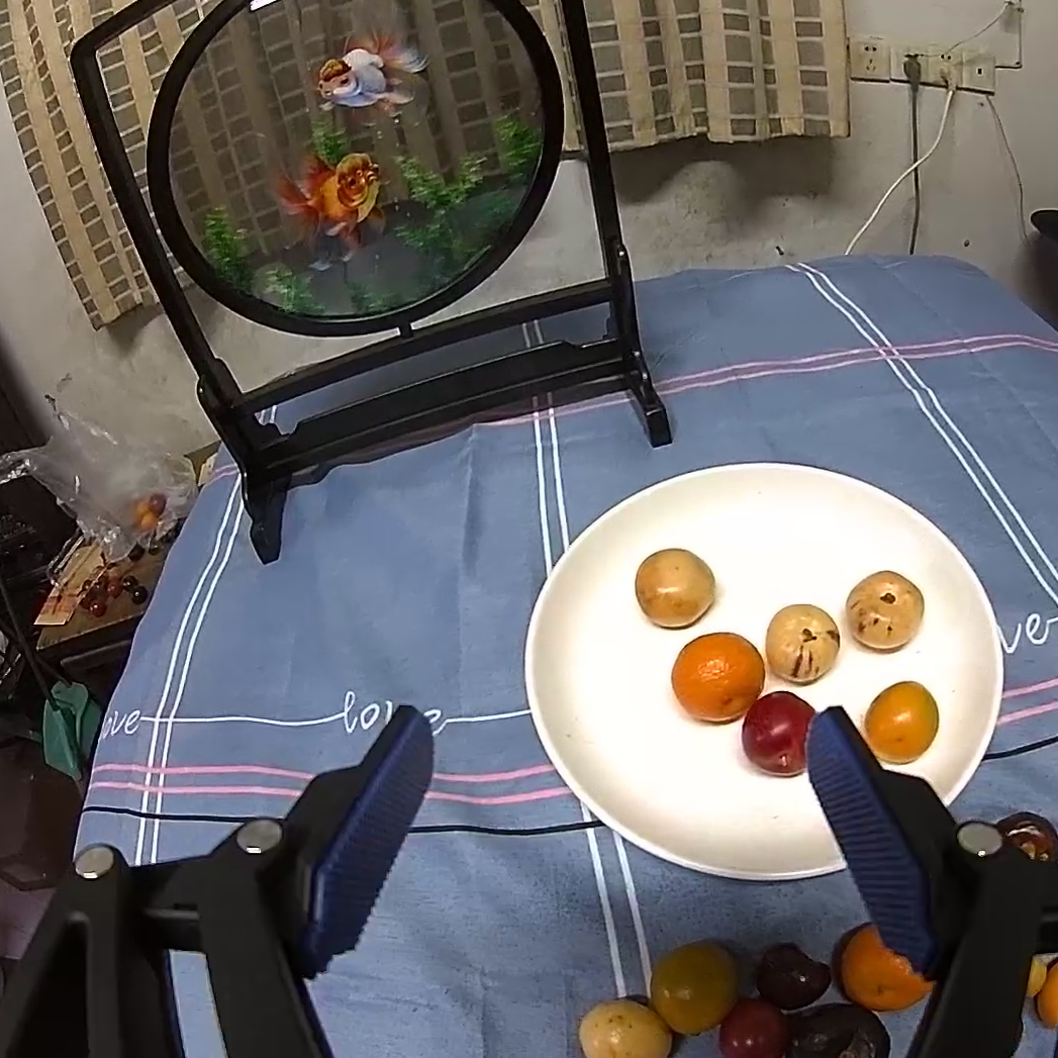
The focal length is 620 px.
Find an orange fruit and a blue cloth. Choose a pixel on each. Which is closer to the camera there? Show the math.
Orange fruit: pixel (715, 672), depth ≈ 28.6 cm
Blue cloth: pixel (906, 375), depth ≈ 46.9 cm
Comparison: 28.6 < 46.9
Answer: orange fruit
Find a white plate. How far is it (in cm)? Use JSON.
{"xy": [782, 535], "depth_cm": 38.0}
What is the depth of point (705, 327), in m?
0.56
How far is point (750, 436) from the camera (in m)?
0.46
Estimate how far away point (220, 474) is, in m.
0.53
